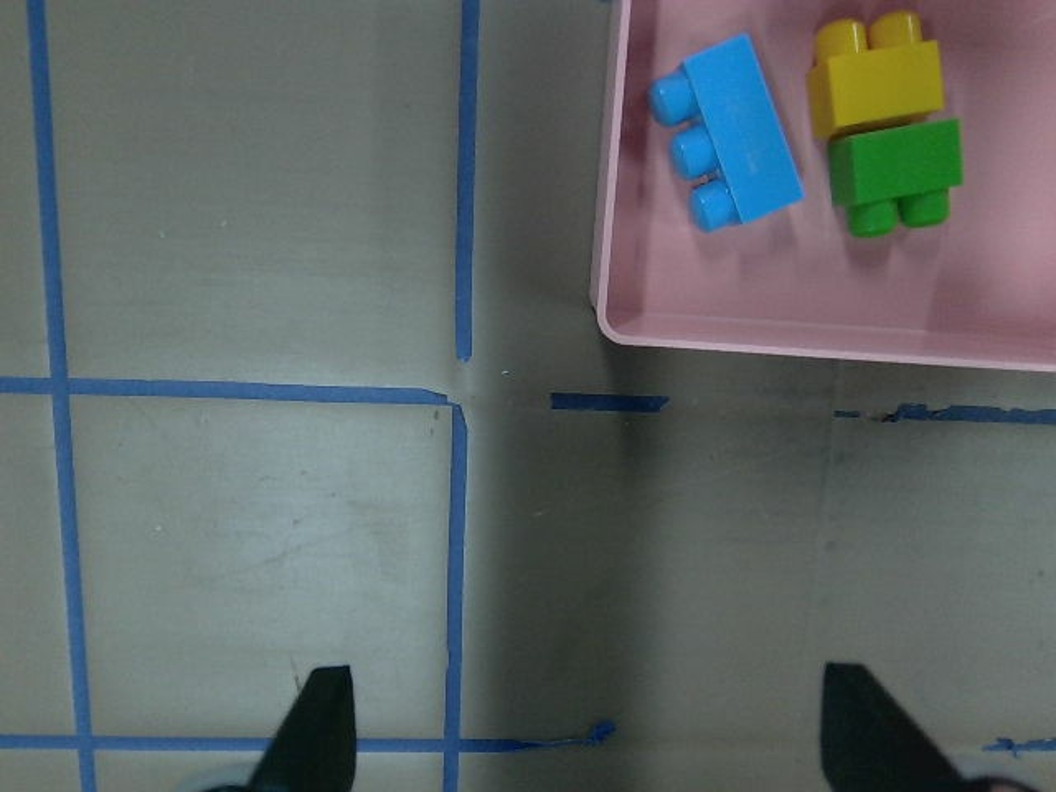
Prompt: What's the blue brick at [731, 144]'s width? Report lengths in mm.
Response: ~59 millimetres.

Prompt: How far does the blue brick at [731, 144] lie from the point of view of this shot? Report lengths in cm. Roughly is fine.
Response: ~42 centimetres.

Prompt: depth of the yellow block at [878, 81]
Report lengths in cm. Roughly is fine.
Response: ~42 centimetres.

